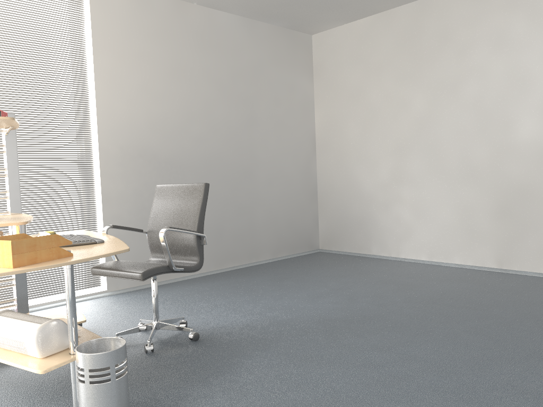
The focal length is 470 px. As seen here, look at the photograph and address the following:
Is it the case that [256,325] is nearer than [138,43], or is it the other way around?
[256,325]

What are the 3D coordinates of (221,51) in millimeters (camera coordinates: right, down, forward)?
(-575, -1750, 5397)

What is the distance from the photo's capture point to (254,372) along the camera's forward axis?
8.48 feet

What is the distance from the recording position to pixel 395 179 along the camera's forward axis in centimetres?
566

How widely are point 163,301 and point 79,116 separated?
74.1 inches

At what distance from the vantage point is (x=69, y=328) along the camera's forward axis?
7.15 ft

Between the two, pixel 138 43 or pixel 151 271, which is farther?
pixel 138 43

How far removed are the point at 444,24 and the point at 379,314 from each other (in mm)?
3355

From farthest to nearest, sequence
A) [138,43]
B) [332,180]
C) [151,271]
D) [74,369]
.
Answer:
[332,180] > [138,43] > [151,271] > [74,369]

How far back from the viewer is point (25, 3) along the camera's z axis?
4035 millimetres

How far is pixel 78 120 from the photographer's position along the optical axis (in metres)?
4.36

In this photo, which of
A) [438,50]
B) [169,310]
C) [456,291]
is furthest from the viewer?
[438,50]

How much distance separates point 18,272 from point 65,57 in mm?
2991

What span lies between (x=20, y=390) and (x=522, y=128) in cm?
466

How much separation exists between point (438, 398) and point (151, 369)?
5.06 feet

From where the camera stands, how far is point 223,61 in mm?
5420

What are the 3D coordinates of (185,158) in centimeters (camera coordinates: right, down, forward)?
(-93, -49, 508)

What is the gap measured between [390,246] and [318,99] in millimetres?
2220

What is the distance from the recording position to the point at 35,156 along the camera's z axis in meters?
4.11

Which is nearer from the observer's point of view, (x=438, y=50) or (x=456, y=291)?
(x=456, y=291)

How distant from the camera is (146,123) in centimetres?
476

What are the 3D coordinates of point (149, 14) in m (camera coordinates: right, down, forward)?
(-1.23, -1.92, 4.77)

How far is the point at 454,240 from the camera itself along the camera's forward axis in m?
5.18
